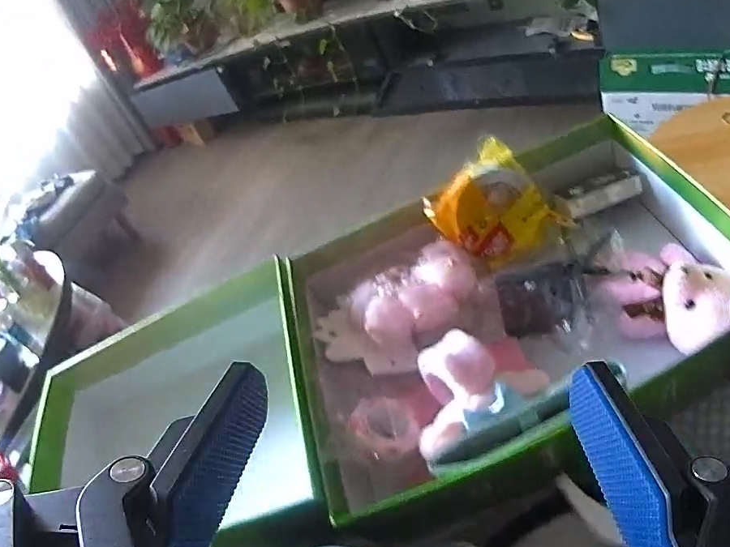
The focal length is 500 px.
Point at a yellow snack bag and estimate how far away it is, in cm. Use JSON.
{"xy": [490, 211], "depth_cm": 34.6}
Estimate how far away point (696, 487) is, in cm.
6.6
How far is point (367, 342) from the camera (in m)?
0.331
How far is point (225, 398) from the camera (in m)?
0.096
